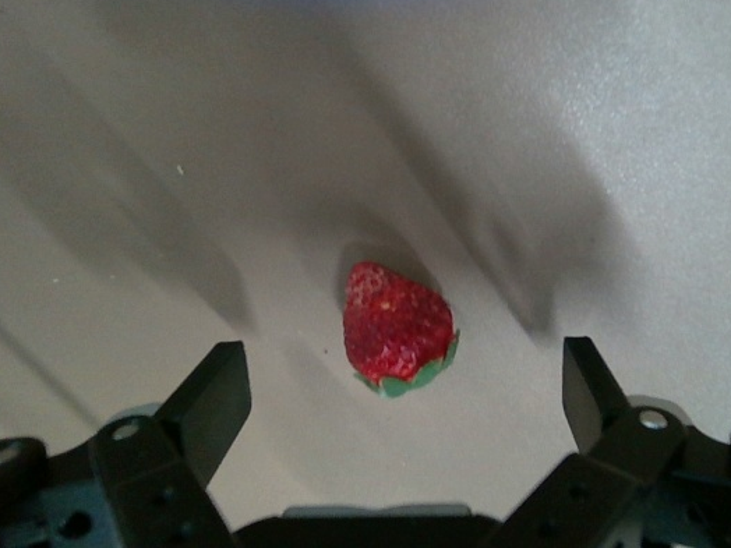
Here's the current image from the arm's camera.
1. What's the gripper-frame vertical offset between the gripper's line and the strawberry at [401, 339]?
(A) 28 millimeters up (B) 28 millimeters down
A
